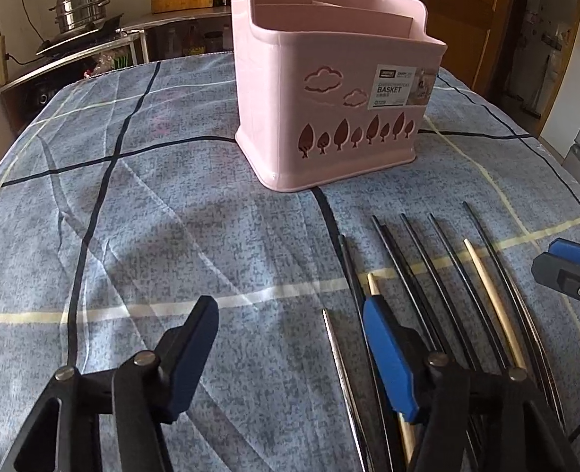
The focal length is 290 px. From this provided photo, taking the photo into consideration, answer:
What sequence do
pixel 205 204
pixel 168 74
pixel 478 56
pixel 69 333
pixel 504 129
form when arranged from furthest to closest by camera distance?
1. pixel 478 56
2. pixel 168 74
3. pixel 504 129
4. pixel 205 204
5. pixel 69 333

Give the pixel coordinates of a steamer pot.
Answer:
(81, 6)

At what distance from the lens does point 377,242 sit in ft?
0.56

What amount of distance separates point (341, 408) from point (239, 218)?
0.12 meters

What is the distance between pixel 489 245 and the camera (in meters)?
0.17

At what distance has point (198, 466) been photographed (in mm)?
90

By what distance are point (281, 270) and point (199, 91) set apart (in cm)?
26.3

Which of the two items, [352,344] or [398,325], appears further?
[352,344]

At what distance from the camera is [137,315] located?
5.20 inches

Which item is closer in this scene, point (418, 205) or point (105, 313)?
point (105, 313)

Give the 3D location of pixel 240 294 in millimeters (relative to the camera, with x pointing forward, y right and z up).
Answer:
(146, -25, -30)

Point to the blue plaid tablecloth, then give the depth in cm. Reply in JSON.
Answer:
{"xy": [152, 231], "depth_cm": 16.6}

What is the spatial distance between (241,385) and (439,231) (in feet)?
0.50

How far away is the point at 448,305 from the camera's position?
0.472 ft

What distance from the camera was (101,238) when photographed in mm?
161

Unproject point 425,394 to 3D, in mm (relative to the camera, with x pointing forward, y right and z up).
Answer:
(63, 36, -42)

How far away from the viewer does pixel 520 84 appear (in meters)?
2.23

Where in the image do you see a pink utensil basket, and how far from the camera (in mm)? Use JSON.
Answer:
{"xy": [332, 99], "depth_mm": 163}

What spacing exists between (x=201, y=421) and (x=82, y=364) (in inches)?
2.74

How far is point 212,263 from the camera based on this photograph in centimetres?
15.7
